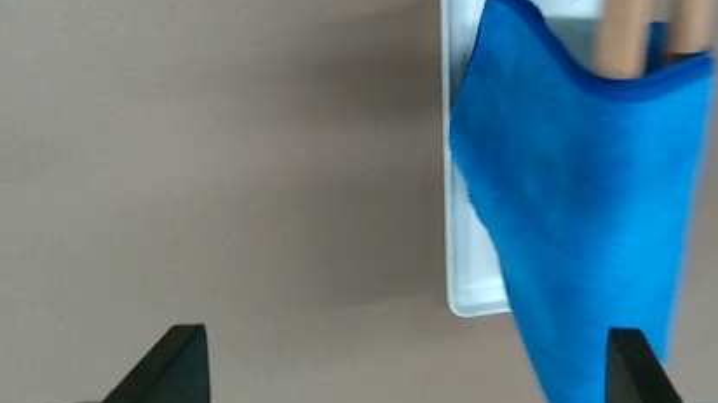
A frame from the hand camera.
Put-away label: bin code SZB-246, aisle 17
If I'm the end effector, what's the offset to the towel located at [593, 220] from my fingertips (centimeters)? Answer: Right: 6.2 cm, up: 1.7 cm, forward: 8.1 cm.
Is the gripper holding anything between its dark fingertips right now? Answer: Nothing gripped between them
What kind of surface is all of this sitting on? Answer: It is a plain, smooth, greyish-beige surface.
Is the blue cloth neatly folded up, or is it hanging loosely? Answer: It is hanging loosely, draped over the edge of the white tray.
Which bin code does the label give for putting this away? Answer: SZB-246
